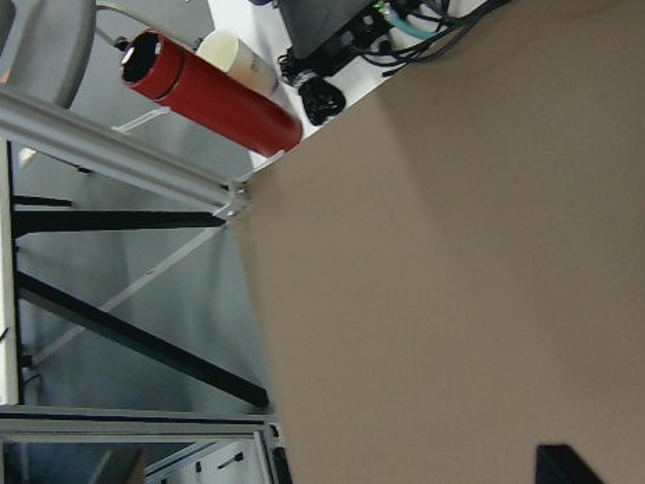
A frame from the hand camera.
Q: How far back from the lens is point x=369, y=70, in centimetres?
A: Roughly 71cm.
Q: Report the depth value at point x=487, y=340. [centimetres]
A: I'd estimate 50cm.
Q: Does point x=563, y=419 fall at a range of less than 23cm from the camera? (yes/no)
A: No
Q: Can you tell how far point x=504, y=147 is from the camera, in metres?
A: That's 0.54m.
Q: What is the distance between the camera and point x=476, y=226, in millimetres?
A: Point x=476, y=226 sits about 534mm away.
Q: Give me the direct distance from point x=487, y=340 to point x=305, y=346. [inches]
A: Around 7in.
